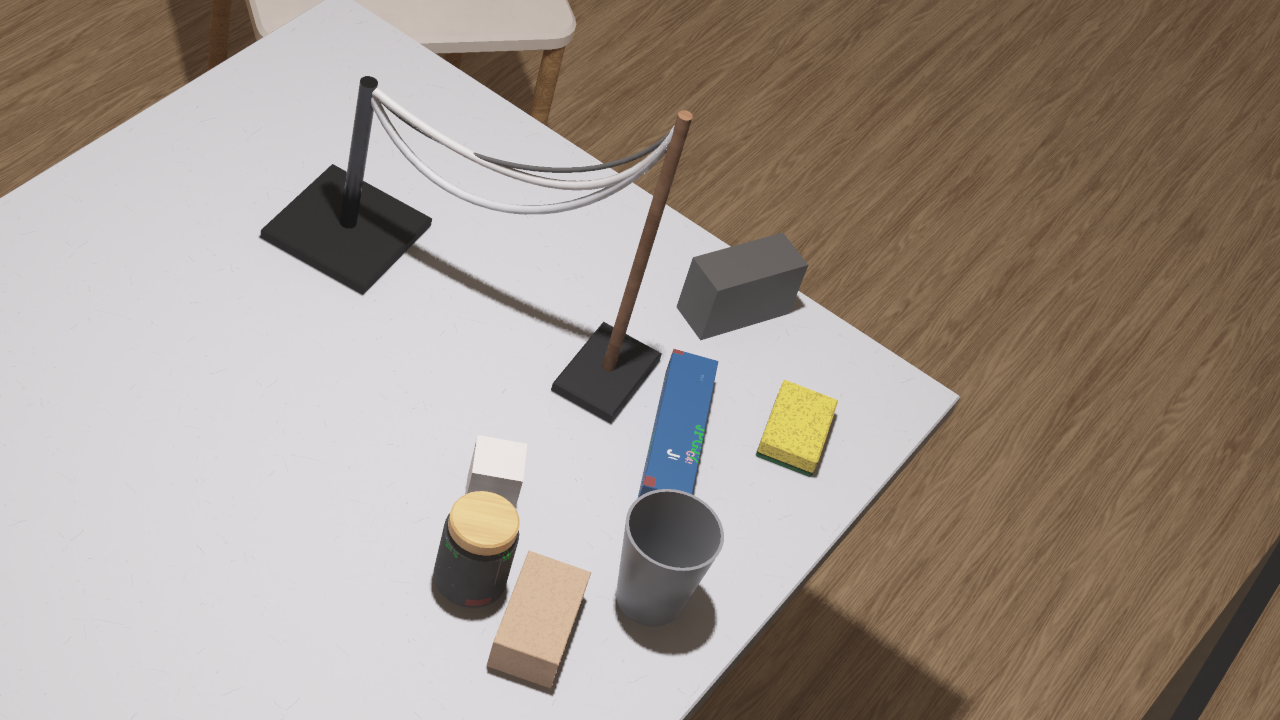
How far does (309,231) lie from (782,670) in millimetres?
983

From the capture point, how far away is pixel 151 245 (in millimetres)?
1981

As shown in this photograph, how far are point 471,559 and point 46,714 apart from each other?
37.1cm

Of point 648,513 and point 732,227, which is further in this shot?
point 732,227

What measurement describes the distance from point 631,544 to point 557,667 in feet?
0.405

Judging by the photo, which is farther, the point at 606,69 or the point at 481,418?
the point at 606,69

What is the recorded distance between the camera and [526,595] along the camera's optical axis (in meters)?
1.748

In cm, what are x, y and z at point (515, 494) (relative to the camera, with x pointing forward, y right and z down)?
(181.9, -11.4, 12.3)

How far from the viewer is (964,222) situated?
10.938ft

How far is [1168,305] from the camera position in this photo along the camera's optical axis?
10.841 feet

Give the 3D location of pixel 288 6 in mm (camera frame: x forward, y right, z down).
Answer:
(2617, -464, -466)

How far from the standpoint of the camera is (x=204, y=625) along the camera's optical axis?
1704 millimetres

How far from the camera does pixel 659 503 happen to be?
5.844 ft

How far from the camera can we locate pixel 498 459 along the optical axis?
5.956ft

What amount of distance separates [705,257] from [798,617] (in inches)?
32.75

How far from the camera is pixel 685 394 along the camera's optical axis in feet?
6.401
